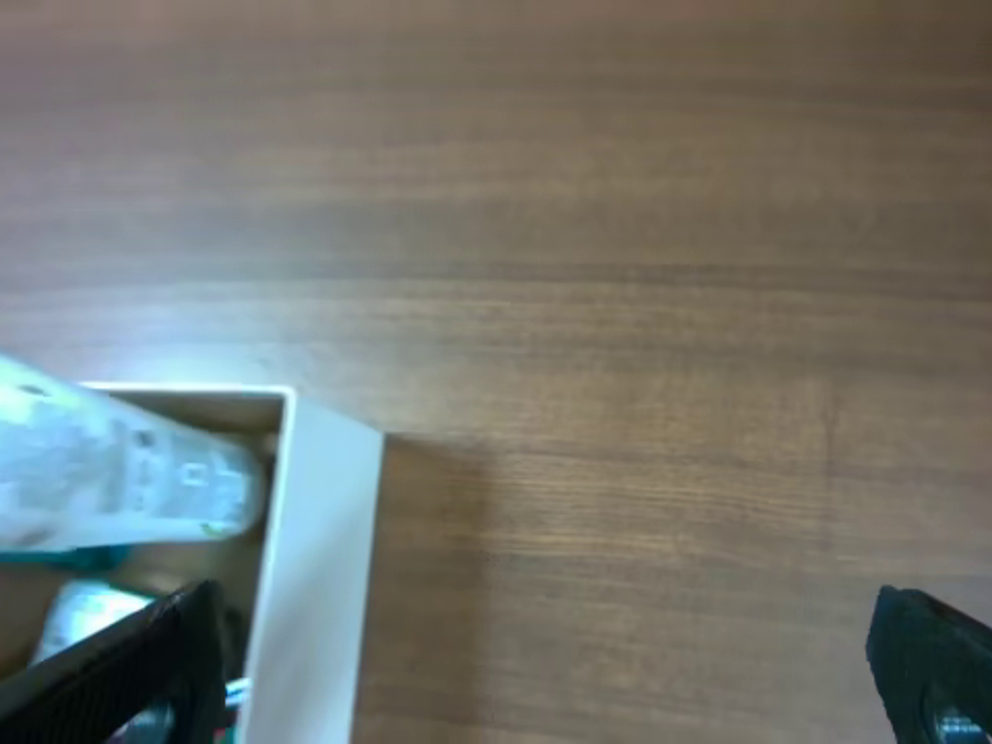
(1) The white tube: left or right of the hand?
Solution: Left
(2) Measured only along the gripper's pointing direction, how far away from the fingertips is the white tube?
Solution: Approximately 12.0 cm
